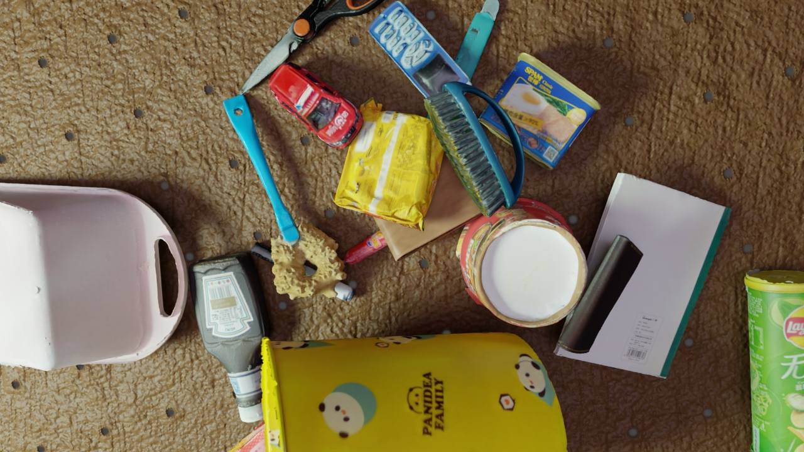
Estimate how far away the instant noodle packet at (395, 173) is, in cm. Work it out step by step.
Opposite edges: (408, 113), (377, 218)
True size ≈ 11.7 cm
Size in pixels = sqrt((408 - 377)^2 + (218 - 113)^2) = 109 px
Focal length ≈ 580 px
Depth = focal length * true size / size in pixels = 580 * 11.7 / 109 = 62.3 cm
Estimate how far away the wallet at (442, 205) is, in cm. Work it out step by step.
Opposite edges: (383, 235), (463, 185)
True size ≈ 10.5 cm
Size in pixels = sqrt((463 - 383)^2 + (235 - 185)^2) = 94 px
Depth = focal length * true size / size in pixels = 580 * 10.5 / 94 = 64.8 cm
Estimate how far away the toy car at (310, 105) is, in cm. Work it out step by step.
Opposite edges: (275, 69), (355, 137)
True size ≈ 11.2 cm
Size in pixels = sqrt((355 - 275)^2 + (137 - 69)^2) = 105 px
Depth = focal length * true size / size in pixels = 580 * 11.2 / 105 = 61.9 cm
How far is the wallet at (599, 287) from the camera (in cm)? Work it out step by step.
Opposite edges: (630, 241), (568, 351)
True size ≈ 12.7 cm
Size in pixels = sqrt((630 - 568)^2 + (351 - 241)^2) = 126 px
Depth = focal length * true size / size in pixels = 580 * 12.7 / 126 = 58.5 cm
